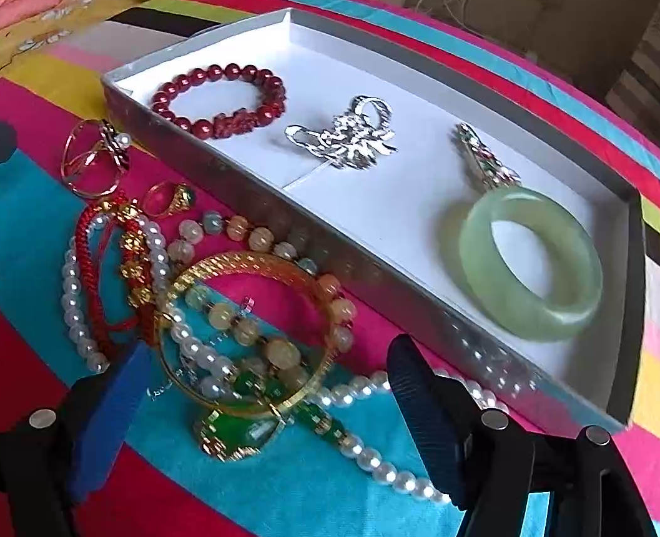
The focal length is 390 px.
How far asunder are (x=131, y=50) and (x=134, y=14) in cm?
10.8

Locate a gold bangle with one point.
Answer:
(254, 263)

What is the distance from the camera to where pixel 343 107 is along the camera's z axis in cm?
22.0

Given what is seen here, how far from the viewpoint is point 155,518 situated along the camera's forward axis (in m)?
0.09

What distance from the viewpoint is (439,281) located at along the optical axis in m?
0.16

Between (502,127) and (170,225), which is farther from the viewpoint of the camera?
(502,127)

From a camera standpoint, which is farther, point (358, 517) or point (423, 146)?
point (423, 146)

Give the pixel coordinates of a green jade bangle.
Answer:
(485,263)

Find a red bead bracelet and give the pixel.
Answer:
[216,75]

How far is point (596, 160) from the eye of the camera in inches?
7.76

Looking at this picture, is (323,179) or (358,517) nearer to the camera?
(358,517)

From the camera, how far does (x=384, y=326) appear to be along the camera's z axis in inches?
5.66

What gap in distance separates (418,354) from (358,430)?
0.04 meters

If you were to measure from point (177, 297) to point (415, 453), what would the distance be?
101 mm

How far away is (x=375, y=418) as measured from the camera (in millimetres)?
124

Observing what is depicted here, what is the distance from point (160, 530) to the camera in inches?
3.54

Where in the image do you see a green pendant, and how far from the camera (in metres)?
(235, 435), 0.108 metres

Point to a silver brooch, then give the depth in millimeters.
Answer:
[348, 138], 187 millimeters

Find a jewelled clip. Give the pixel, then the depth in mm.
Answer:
(485, 163), 198 mm

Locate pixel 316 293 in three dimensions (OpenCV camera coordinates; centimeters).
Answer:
(-0.5, 0.9, 14.2)

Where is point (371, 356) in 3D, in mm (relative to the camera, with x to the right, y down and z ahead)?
(16, 31, 136)

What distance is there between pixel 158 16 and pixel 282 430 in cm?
38.3

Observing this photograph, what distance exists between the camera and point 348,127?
187mm
